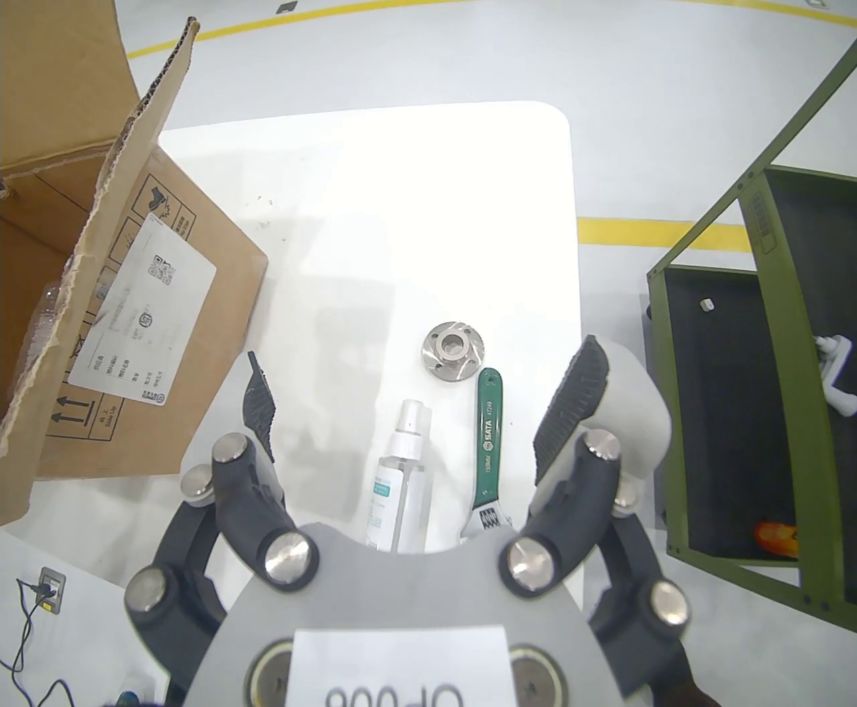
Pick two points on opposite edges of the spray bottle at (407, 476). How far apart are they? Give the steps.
Actual size ≈ 4.4 cm
Opposite edges: (376, 472), (429, 479)
Size in pixels = √((429 - 376)² + (479 - 472)²) = 53 px
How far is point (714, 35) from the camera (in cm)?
119.4
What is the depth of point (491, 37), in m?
1.364
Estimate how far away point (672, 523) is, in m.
0.629
